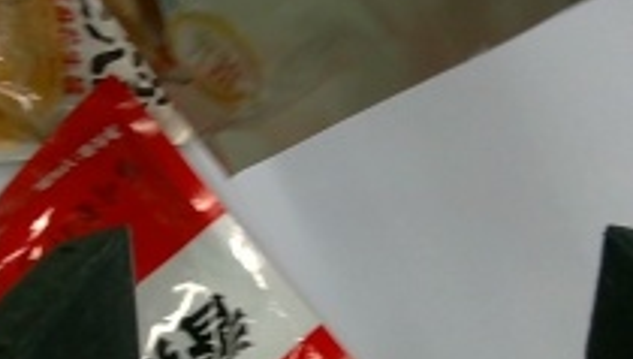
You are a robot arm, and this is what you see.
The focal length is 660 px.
Which one's further back, pixel (607,137) or pixel (318,245)? Answer in JSON.
Answer: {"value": "pixel (607,137)"}
Would pixel (580,140) be farther from the viewpoint than pixel (354,336)? Answer in JSON.
Answer: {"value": true}
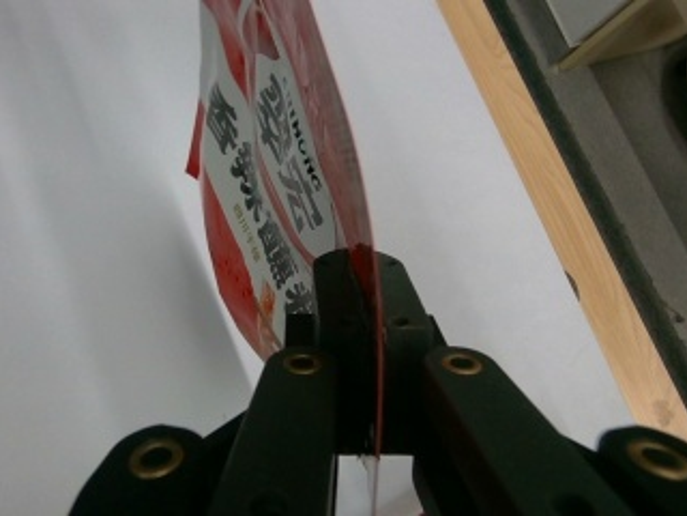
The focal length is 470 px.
Which one's further back, pixel (278,304) or the pouch at (273,162)? Answer in JSON.
Answer: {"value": "pixel (278,304)"}
Would pixel (627,194) be farther from the viewpoint than pixel (359,284)? Answer in JSON.
Answer: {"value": true}
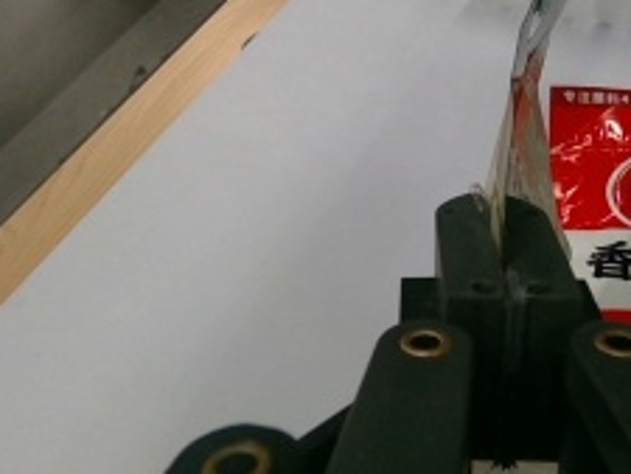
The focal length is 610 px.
Which one's further back, pixel (7,71) or pixel (35,270)? Answer in JSON.
Answer: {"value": "pixel (7,71)"}
Would pixel (1,259) be farther from the viewpoint than pixel (51,466)? Answer in JSON.
Answer: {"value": true}
